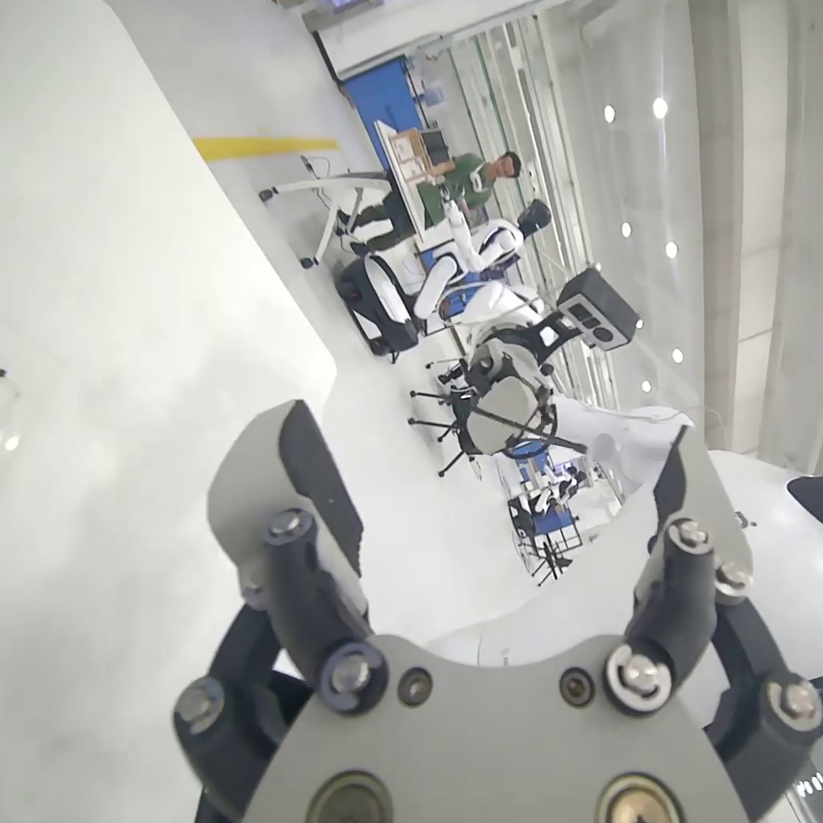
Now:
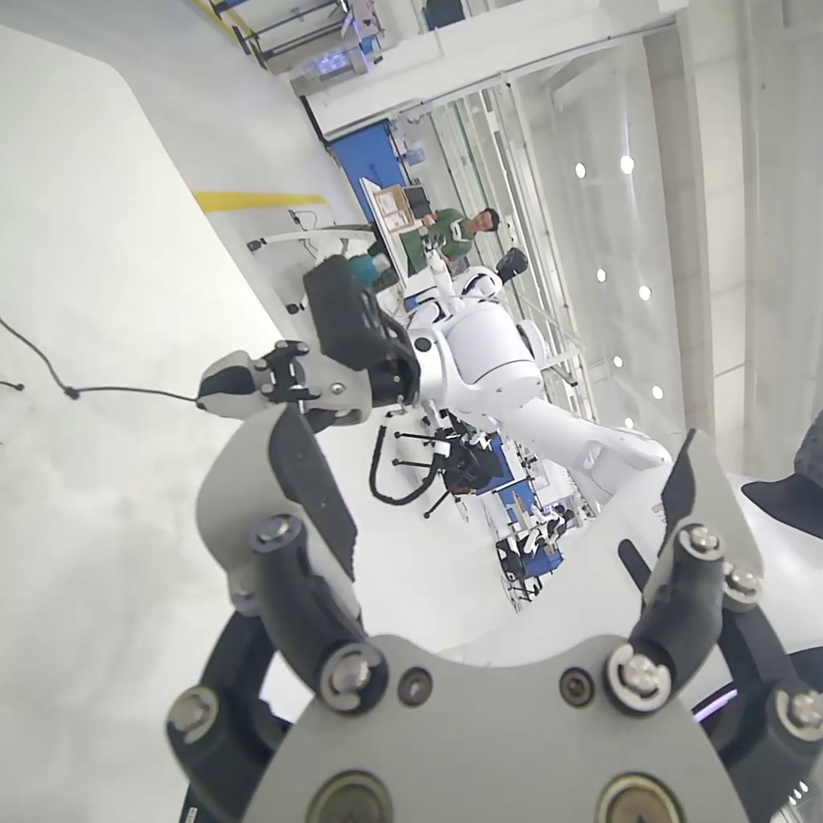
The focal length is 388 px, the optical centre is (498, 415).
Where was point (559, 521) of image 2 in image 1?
[571, 482]
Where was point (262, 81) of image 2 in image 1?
[272, 16]
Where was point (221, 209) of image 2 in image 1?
[228, 157]
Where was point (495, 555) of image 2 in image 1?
[507, 513]
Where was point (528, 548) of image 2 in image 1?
[539, 507]
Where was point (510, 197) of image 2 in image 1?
[533, 143]
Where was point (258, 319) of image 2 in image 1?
[266, 281]
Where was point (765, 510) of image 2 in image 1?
[815, 514]
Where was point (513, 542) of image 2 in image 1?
[525, 500]
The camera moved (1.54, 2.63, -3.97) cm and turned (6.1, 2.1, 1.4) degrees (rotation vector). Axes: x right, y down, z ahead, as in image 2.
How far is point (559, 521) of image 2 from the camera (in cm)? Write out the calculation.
In image 1: (571, 482)
Lens distortion: small
With the camera's turn undone = (571, 482) rotated by (-6.1, -2.1, -1.4) degrees = (560, 523)
Shift in y = 523 - 521 = 2 px, too small to triangulate
Estimated depth ≈ 523.3 cm
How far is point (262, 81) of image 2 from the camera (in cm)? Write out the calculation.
In image 1: (272, 16)
Lens distortion: too large to triangulate
Estimated depth ≈ 364.7 cm
